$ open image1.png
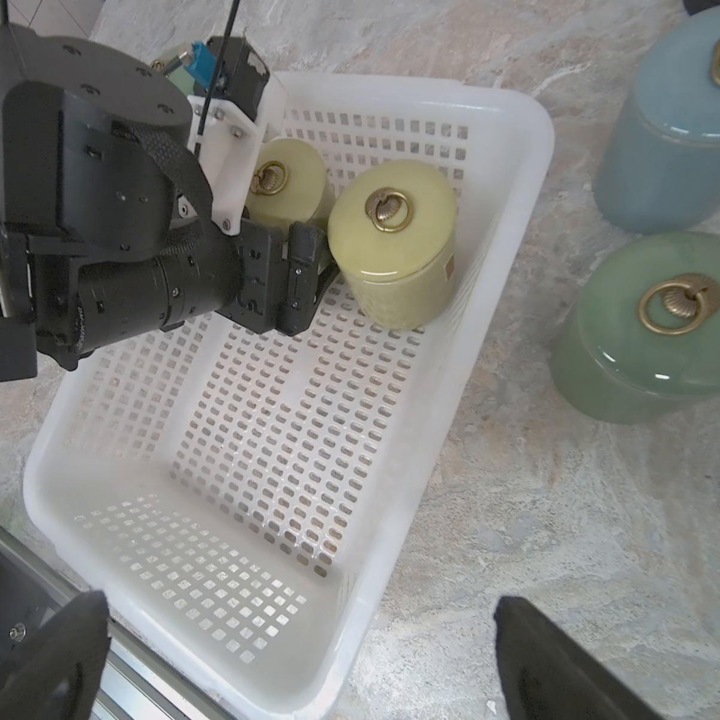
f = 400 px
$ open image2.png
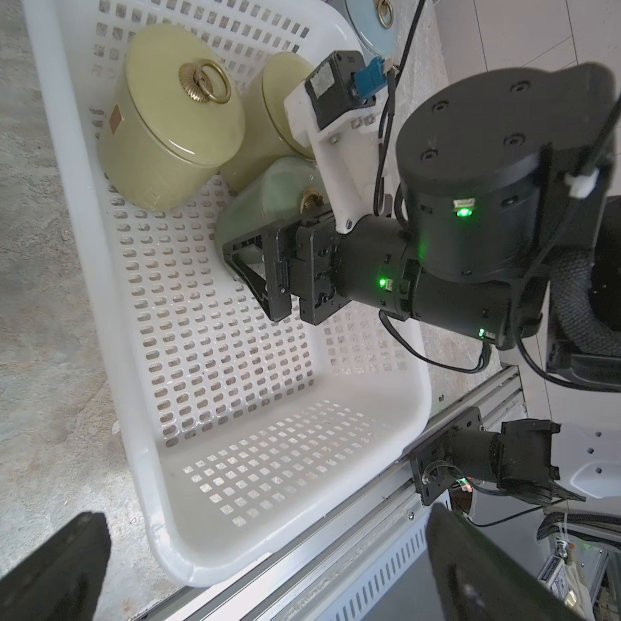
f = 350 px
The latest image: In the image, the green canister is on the left.
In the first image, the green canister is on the right.
